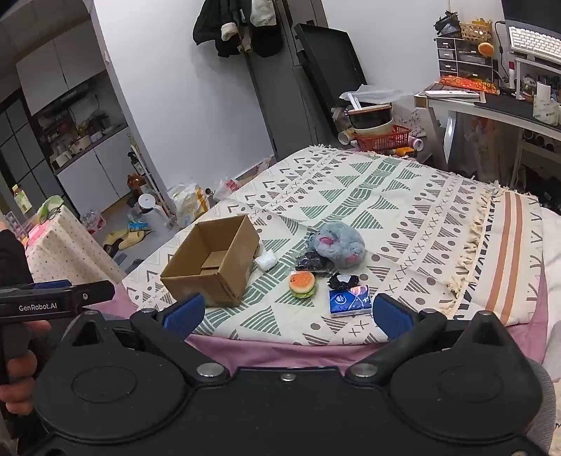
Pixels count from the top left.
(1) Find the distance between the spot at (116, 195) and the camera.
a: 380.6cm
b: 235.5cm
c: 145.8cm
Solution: b
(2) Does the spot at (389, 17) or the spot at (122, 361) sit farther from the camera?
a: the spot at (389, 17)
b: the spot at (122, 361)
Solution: a
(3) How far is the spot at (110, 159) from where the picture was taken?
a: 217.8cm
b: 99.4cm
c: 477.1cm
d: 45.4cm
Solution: a
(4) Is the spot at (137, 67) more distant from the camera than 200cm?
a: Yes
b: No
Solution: b
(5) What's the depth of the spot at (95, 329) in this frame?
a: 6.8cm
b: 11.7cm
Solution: a
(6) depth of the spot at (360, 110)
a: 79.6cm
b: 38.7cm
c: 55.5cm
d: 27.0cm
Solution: a
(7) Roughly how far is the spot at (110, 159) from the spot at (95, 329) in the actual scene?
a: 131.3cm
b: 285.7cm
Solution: b
